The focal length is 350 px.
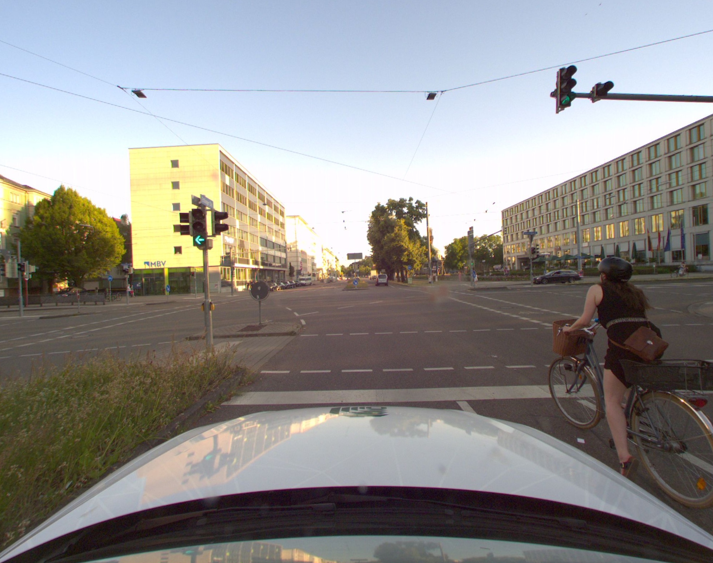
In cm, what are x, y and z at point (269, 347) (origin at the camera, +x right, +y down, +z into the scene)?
(-200, 150, 801)

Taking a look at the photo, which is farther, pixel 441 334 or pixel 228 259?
pixel 228 259

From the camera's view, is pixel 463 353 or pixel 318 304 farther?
pixel 318 304

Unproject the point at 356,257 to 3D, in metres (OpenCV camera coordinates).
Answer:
(0.04, -3.22, 46.25)

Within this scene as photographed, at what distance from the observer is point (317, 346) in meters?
7.99

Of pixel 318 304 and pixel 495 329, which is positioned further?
pixel 318 304

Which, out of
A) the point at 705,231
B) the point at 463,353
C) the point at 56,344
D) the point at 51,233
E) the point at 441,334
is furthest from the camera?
the point at 705,231

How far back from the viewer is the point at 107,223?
4975 cm

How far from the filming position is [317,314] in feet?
49.8

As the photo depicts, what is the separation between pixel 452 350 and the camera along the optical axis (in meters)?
7.28

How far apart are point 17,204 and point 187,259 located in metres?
23.8

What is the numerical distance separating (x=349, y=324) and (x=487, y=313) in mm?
5720

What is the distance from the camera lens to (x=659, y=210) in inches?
2409

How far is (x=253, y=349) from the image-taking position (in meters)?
7.83

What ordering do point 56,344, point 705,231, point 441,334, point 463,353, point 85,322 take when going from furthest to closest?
point 705,231, point 85,322, point 56,344, point 441,334, point 463,353

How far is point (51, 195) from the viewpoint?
45836mm

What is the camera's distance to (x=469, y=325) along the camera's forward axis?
10.9 m

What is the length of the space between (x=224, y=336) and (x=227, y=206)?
51.7 meters

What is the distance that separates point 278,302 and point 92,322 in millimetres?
10029

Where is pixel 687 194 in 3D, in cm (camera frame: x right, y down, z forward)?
(5292, -1371, 5595)

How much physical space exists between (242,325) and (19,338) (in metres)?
8.77

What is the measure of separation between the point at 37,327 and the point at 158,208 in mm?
42318

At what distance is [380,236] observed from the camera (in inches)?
2739
